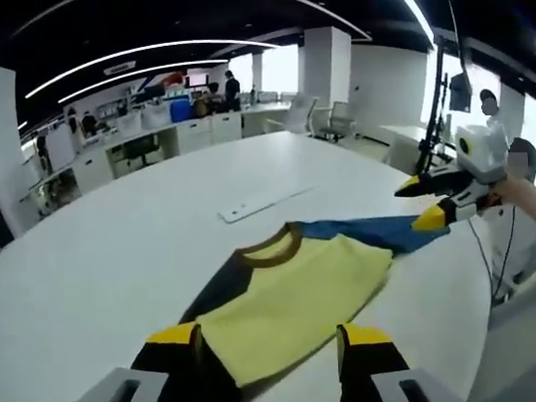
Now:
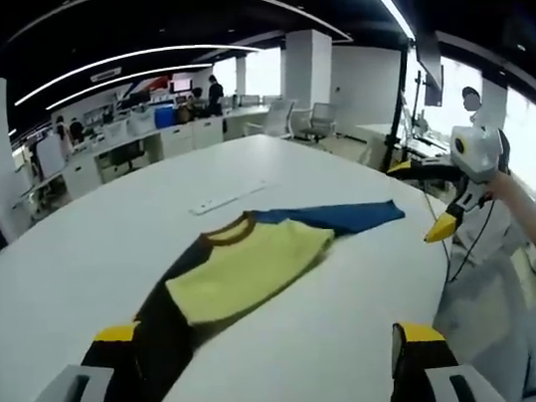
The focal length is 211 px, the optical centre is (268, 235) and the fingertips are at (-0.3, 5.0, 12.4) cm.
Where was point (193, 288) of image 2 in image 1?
[234, 328]
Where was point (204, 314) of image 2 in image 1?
[254, 369]
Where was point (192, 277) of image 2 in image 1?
[230, 312]
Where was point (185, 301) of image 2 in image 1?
[226, 350]
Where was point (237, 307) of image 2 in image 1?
[294, 355]
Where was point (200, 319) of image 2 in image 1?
[250, 379]
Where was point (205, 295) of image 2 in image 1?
[251, 337]
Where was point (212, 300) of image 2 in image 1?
[260, 344]
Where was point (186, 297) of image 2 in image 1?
[227, 342]
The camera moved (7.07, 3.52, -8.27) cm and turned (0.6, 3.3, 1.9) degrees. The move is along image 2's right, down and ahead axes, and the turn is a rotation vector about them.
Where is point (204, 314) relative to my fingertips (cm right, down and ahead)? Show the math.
In image 1: (254, 369)
Lens distortion: too large to triangulate
Depth by eye ≈ 27.7 cm
Right of the camera ≈ -9.2 cm
Down from the camera ≈ 11.3 cm
From the fingertips = (right, down, depth) − fingertips = (-9.2, 11.3, 27.7) − (-0.3, 5.0, 12.4) = (-8.9, 6.3, 15.3) cm
Between the fingers? no
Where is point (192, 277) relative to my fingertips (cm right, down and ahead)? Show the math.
In image 1: (230, 312)
Lens distortion: small
Without the rotation = (230, 312) rotated by (-0.6, -3.3, -1.9) degrees = (220, 317)
Shift in y = 317 − 277 = 40 px
Pixels from centre = 317 − 235 = 82 px
Depth = (focal length × move down − pixels from centre × move ahead) ÷ shift = (211 × 3.52 − 82 × (-8.27)) ÷ 40 = (742.72 − (-678.14)) ÷ 40 = 1420.86 ÷ 40 = 35.5 cm
Right of the camera ≈ -13.7 cm
Down from the camera ≈ 7.4 cm
From the fingertips = (right, down, depth) − fingertips = (-13.7, 7.4, 35.5) − (-0.3, 5.0, 12.4) = (-13.4, 2.4, 23.1) cm
Between the fingers? no
